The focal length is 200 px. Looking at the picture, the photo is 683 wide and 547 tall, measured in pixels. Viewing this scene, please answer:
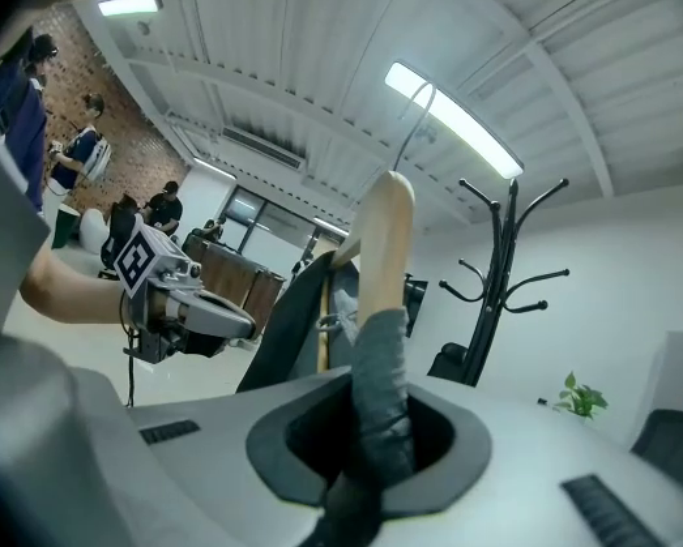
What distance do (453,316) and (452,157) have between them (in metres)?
1.74

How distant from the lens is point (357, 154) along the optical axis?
2.32m

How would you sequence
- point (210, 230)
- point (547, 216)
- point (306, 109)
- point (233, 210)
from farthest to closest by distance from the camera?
point (233, 210)
point (210, 230)
point (306, 109)
point (547, 216)

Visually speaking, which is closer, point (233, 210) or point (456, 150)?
point (456, 150)

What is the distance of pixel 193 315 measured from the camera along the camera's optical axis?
0.637 ft

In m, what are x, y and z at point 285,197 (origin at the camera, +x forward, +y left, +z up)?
(4.868, 1.481, 1.933)

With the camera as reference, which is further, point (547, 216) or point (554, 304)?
point (547, 216)

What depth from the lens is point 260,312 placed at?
7.997 ft

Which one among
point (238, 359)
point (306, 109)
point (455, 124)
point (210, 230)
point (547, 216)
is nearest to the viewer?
point (455, 124)

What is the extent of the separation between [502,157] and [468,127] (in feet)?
1.07

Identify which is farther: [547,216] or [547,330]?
[547,216]

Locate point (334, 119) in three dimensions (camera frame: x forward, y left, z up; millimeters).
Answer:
(1797, 120, 1654)

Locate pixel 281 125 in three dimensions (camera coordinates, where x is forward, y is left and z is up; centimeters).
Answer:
(231.2, 88.9, 200.9)

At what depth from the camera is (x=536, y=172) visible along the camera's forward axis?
3.734ft

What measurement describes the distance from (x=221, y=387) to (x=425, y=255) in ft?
10.21

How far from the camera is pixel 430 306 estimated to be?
2.40 meters

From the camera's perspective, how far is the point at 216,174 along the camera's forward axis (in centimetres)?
442.4

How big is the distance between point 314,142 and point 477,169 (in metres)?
2.12

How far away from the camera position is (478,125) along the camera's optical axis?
0.84 metres

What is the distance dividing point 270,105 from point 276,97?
10.7 centimetres

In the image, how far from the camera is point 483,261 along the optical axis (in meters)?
1.84

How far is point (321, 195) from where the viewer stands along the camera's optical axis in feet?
11.84

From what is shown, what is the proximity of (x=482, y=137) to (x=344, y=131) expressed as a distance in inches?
56.70
